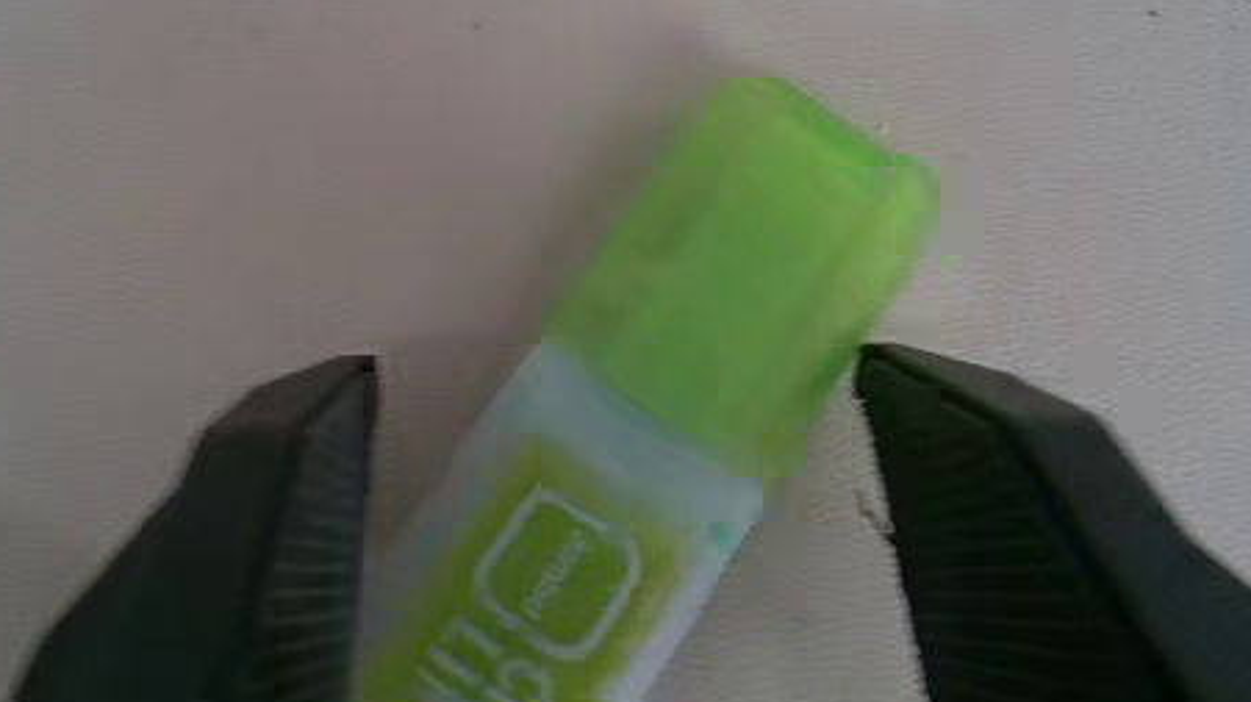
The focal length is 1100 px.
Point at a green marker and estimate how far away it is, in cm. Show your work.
Position in the image: (575, 536)
Edges: (453, 462), (695, 615)
Span in pixels = √((695 − 453)² + (615 − 462)²) = 286 px
True span ≈ 2.4 cm
Depth = focal length × true span ÷ span in pixels = 1100 × 2.4 ÷ 286 = 9.2 cm
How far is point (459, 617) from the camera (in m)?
0.091
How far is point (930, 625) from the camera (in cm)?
8.7
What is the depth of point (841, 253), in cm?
10.0
